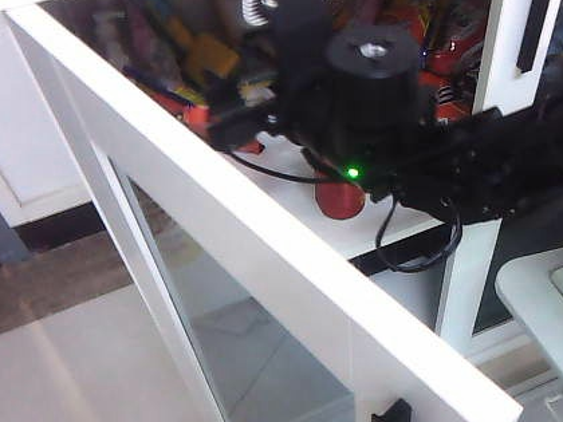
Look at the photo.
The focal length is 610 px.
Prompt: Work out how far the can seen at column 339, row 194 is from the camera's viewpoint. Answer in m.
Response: 0.75

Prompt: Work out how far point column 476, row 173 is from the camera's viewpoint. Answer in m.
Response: 0.39

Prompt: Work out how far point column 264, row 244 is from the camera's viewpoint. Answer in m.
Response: 0.26

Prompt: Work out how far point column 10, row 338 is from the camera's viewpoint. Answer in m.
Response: 1.33

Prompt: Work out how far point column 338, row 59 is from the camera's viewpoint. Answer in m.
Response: 0.39

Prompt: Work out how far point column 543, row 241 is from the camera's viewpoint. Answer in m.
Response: 0.89

